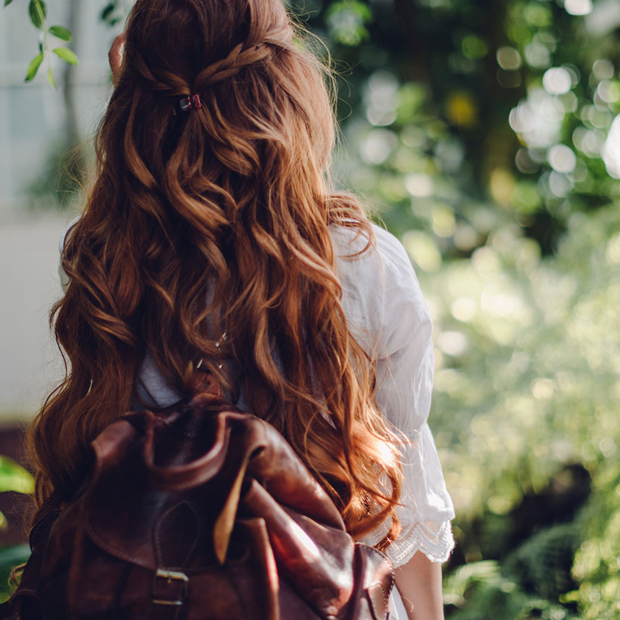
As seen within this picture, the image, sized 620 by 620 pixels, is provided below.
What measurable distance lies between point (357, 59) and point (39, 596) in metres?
3.33

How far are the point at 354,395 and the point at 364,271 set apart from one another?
0.20m

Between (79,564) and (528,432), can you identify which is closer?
(79,564)

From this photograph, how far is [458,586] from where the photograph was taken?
2035 millimetres

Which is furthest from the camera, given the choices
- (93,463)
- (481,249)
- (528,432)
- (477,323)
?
(481,249)

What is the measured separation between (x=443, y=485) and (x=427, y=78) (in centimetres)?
309

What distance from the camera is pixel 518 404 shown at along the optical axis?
2.48 metres

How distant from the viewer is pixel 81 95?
4.76 metres

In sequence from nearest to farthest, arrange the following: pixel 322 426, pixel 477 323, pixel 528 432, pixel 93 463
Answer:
pixel 93 463 → pixel 322 426 → pixel 528 432 → pixel 477 323

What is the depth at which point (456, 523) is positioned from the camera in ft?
8.50

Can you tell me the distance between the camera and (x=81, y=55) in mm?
4030

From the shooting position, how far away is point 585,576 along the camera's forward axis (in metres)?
1.89

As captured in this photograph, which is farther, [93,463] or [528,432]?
[528,432]

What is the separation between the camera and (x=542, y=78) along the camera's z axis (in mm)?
3690

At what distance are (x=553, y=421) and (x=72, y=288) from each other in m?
1.89

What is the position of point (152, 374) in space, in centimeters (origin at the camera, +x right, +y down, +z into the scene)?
(-25, 10, 103)

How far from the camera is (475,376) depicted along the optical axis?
9.47 ft

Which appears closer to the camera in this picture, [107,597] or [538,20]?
[107,597]

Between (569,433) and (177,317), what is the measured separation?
5.96ft

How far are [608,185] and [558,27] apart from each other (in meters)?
0.88

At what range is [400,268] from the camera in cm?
106

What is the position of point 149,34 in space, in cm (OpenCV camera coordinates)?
(-25, -42, 100)

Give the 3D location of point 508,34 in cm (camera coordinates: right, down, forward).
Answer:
(109, -151, 353)
